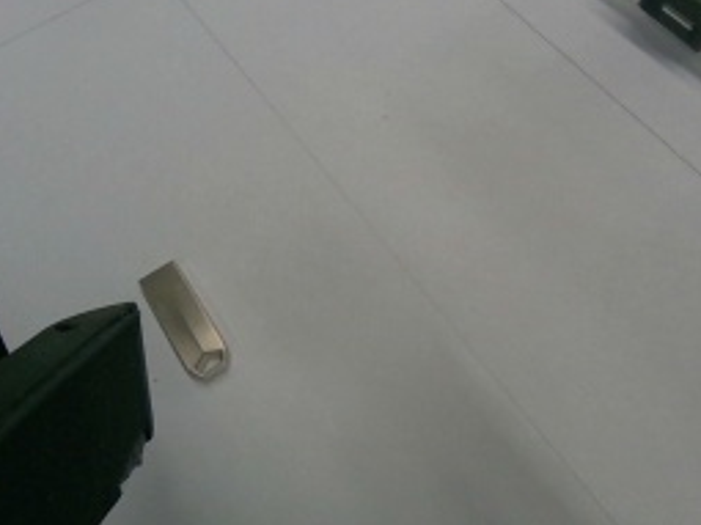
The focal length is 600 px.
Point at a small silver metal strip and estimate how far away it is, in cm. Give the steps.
Pixel: (174, 300)
Edges: (156, 270), (216, 375)
Size in the image = sqrt((216 - 156)^2 + (375 - 270)^2) = 121 px
Actual size ≈ 3.7 cm
Depth = focal length * actual size / size in the image = 600 * 3.7 / 121 = 18.3 cm
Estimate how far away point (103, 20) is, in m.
0.223
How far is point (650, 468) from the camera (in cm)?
15.2
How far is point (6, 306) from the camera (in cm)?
18.0
